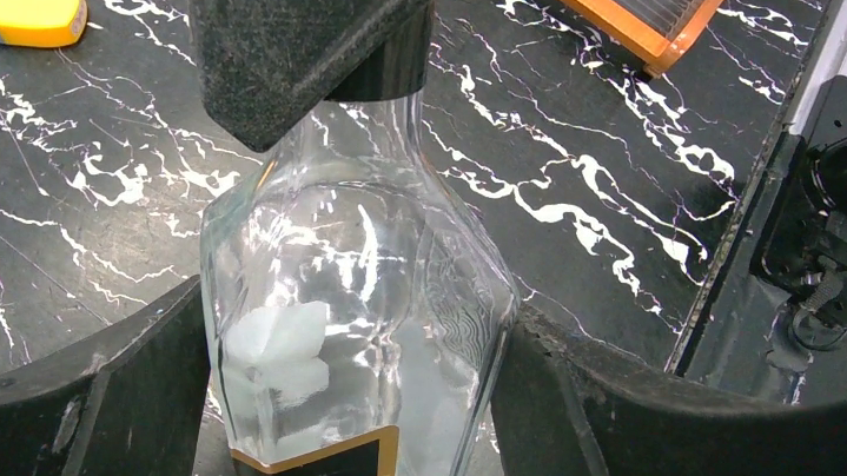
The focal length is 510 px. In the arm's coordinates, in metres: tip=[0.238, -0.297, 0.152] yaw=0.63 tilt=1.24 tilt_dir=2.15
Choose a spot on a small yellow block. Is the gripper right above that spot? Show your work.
Small yellow block: at (31, 10)
Where the gripper would land: (348, 293)
Offset right in the picture ~ -0.175 m
Offset up in the picture ~ 0.192 m
Picture right, in the arm's axes = (cos(yaw), sin(yaw)) = (cos(0.63), sin(0.63)) = (0.808, 0.589)
Picture up, in the arm's axes = (-sin(yaw), cos(yaw)) = (-0.589, 0.808)
Move = offset right * picture right + offset up * picture up = -0.175 * (0.808, 0.589) + 0.192 * (-0.589, 0.808) = (-0.254, 0.052) m
Goal = tip + move = (0.238, -0.297) + (-0.254, 0.052) = (-0.016, -0.245) m
Length of the move = sqrt((-0.254)**2 + 0.052**2) = 0.259 m
Lined up (within 0.02 m)? 0.259 >= 0.02, so no
